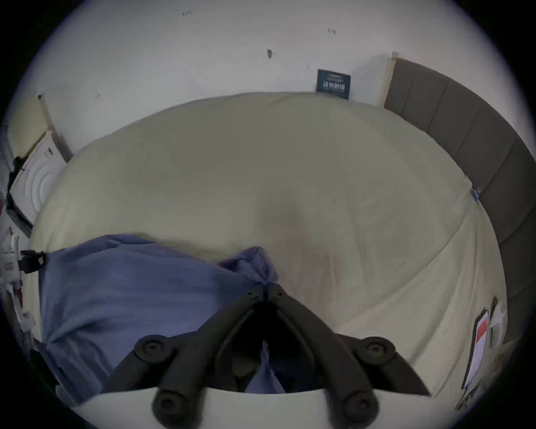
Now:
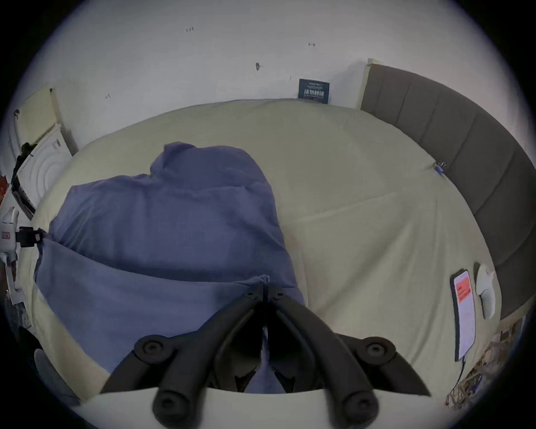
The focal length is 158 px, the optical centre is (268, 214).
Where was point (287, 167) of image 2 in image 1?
[347, 214]
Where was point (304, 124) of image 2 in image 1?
[342, 132]
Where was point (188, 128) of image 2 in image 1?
[191, 133]
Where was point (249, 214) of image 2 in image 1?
hidden
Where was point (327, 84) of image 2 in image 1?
[348, 76]
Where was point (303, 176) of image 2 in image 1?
[369, 230]
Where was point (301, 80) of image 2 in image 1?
[319, 71]
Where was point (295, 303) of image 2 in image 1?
on the gripper
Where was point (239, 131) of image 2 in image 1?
[264, 140]
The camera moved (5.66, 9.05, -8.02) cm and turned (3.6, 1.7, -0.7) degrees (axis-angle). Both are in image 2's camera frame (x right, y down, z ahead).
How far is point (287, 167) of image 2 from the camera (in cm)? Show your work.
Same point in image 1: (347, 214)
Lens distortion: too large to triangulate
Estimated depth ≈ 25.6 cm
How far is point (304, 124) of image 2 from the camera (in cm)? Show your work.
Same point in image 1: (342, 132)
Lens distortion: too large to triangulate
Estimated depth ≈ 39.0 cm
